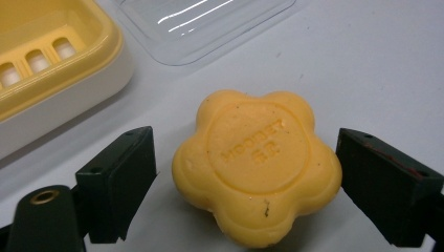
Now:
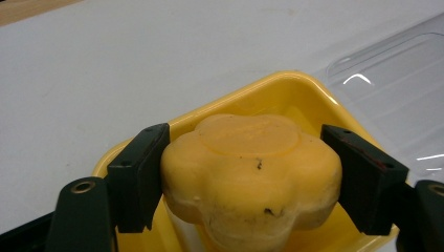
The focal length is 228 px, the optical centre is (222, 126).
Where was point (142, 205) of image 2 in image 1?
on the gripper
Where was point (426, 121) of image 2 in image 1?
[206, 15]
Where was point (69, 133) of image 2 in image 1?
out of view
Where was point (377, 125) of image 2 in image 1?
[164, 24]
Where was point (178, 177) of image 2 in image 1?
moved
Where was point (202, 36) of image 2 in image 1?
out of view
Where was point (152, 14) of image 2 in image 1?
out of view
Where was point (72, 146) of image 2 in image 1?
out of view
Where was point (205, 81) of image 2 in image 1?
hidden
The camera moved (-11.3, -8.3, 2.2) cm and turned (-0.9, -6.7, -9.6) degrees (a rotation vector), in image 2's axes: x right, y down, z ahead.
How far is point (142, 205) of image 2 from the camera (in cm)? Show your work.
In image 1: it moves with the camera, so can't triangulate
Depth: about 6.7 cm
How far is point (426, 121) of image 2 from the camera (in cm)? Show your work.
In image 1: (206, 15)
Lens distortion: small
With the camera's turn undone = (206, 15) rotated by (0.9, 6.7, 9.6) degrees = (252, 11)
Parallax in x = 252 - 426 = -174 px
Pixels from centre = 252 - 222 = 30 px
Depth = (focal length * move right - pixels from centre * move ahead) / parallax = (228 * (-11.3) - 30 * 2.2) / (-174) = (-2576.4 - 66) / (-174) = -2642.4 / (-174) = 15.2 cm
